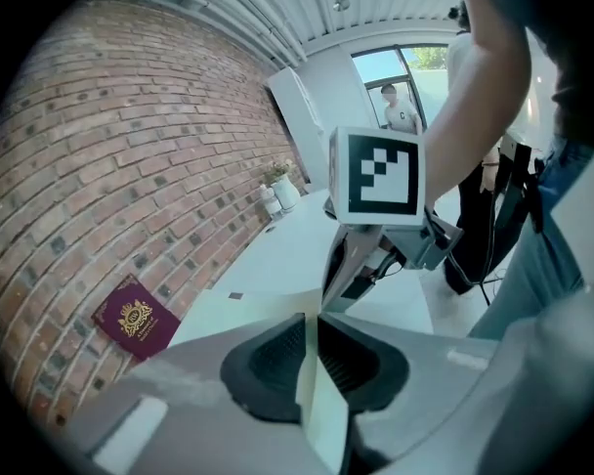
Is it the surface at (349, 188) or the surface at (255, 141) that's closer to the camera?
In the depth comparison of the surface at (349, 188) and the surface at (255, 141), the closer one is the surface at (349, 188).
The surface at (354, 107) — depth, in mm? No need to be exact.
The camera is separated from the surface at (354, 107) by 1599mm.
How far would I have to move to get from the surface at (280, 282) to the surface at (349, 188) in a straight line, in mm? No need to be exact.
The distance of the surface at (280, 282) from the surface at (349, 188) is about 319mm.
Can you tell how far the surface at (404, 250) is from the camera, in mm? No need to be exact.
The distance from the camera to the surface at (404, 250) is 94mm.
